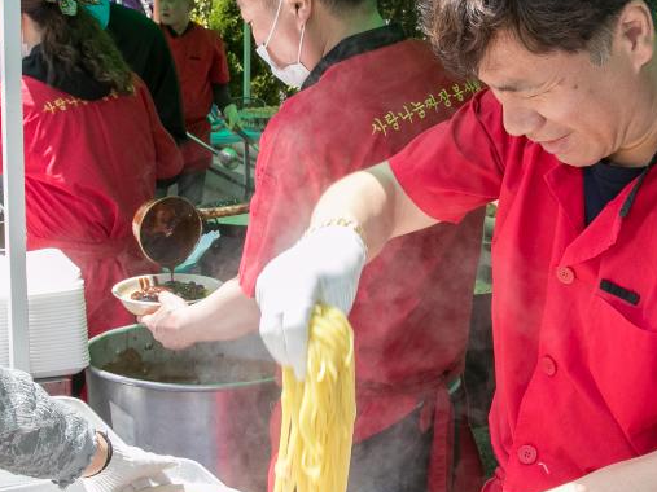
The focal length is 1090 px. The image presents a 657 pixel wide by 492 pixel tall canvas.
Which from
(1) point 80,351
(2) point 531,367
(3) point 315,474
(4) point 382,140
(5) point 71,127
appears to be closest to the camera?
(3) point 315,474

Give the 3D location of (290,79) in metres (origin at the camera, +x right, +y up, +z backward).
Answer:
(-0.10, 0.44, -2.89)

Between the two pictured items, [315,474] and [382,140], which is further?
[382,140]

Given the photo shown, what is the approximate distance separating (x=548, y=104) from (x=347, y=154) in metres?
1.02

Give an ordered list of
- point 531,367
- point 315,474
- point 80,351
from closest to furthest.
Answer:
point 315,474
point 531,367
point 80,351

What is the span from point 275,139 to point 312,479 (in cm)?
117

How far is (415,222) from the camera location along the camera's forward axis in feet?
7.25

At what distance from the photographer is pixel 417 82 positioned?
107 inches

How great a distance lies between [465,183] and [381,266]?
0.64 m

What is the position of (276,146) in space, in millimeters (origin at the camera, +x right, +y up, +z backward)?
(-126, 239, -2621)

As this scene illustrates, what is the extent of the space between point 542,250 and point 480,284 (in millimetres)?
5703

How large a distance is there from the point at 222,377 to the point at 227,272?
3.94ft

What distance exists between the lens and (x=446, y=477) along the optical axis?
2910 millimetres

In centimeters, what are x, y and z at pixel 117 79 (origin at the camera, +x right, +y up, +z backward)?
(-84, 66, -427)

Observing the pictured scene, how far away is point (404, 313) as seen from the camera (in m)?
2.71

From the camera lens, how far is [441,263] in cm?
280

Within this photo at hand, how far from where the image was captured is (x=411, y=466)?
286cm

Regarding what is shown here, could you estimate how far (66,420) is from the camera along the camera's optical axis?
2095 mm

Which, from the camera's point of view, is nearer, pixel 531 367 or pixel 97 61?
pixel 531 367

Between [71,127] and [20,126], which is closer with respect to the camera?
[20,126]

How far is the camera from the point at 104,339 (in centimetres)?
339

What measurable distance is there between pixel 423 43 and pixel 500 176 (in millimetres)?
735

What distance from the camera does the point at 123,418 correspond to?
3023mm
